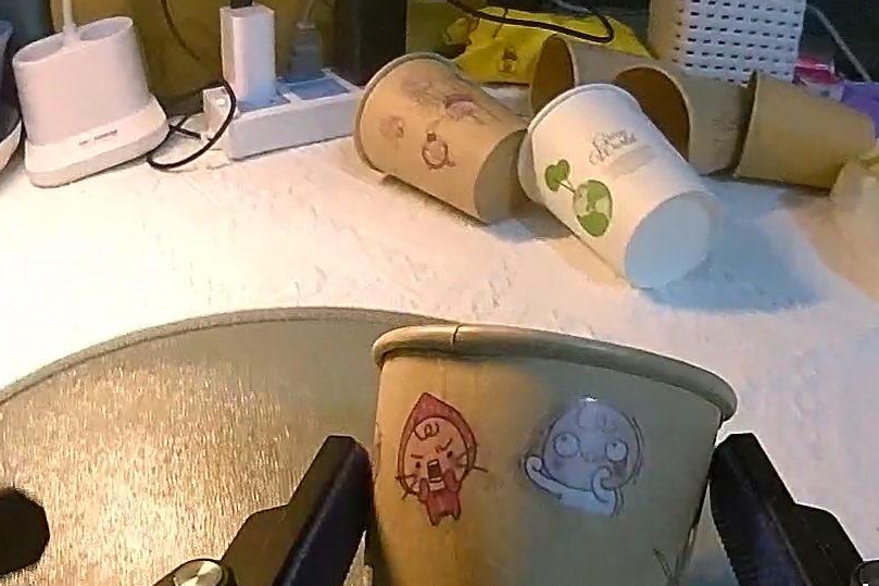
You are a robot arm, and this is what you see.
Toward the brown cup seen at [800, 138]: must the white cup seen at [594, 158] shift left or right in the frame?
Right
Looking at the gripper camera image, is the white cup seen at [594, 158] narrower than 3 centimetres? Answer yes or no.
No
